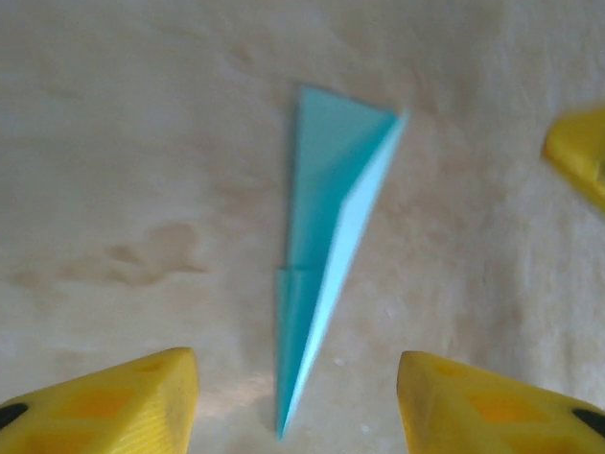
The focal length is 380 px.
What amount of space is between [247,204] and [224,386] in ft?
0.308

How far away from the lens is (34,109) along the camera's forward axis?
146 millimetres

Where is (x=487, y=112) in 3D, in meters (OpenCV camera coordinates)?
(0.159, -0.098, 0.325)

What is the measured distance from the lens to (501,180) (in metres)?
0.338

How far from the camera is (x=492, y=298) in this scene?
33.1 cm

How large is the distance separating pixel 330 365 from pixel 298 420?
36mm

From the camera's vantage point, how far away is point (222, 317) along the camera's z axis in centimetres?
19.0

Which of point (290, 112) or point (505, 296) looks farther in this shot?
point (505, 296)

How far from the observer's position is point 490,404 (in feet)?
0.234

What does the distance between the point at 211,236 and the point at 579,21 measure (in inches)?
19.21

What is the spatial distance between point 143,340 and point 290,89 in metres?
0.151

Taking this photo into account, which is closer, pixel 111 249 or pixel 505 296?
pixel 111 249

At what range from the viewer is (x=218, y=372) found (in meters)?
0.189

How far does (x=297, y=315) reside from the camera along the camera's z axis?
8.24 inches

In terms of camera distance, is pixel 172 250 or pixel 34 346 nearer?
pixel 34 346

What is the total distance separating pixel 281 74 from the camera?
0.210 metres

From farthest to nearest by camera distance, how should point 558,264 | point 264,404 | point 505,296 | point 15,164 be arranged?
point 558,264 → point 505,296 → point 264,404 → point 15,164

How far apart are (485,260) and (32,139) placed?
0.324m

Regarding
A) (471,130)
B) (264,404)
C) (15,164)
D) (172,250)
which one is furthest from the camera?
(471,130)

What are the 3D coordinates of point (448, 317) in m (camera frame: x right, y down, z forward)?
(0.114, 0.070, 0.295)

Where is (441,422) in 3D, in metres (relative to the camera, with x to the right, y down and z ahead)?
(0.025, 0.036, 0.068)

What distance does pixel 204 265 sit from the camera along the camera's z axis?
18.5 cm

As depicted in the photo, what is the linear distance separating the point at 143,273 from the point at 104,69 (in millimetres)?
90
